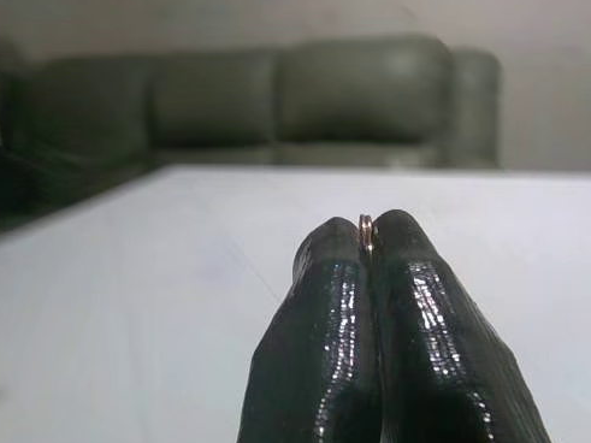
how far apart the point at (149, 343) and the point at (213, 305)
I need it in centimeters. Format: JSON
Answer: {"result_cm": 6.1}
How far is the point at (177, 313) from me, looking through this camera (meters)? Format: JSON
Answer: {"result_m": 0.380}
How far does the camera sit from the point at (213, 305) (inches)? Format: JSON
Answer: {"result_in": 15.3}
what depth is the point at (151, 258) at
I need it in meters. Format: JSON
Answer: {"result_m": 0.487}
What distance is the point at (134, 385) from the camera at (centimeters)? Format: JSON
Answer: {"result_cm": 29.8}
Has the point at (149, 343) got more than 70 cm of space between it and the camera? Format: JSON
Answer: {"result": false}
